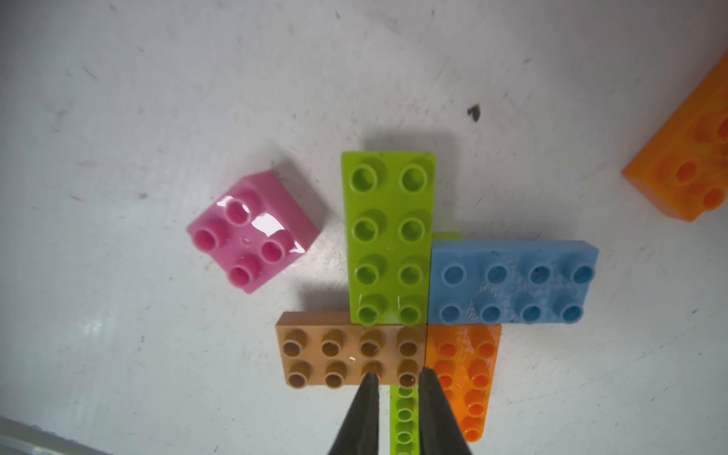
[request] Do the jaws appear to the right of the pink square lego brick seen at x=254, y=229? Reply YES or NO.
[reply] YES.
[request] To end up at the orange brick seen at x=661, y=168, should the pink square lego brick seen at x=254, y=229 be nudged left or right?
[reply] right
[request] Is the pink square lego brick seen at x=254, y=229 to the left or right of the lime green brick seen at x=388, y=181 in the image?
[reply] left
